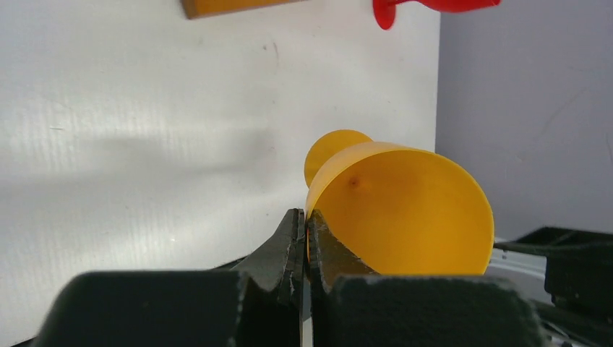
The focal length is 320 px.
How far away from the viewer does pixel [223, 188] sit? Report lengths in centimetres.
33.0
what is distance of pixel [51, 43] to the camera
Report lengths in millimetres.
217
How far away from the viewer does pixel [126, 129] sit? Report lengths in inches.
10.1
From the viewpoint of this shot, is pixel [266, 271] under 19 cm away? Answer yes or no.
Yes.
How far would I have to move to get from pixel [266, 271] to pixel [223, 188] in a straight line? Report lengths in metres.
0.268
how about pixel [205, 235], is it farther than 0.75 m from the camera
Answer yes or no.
No.
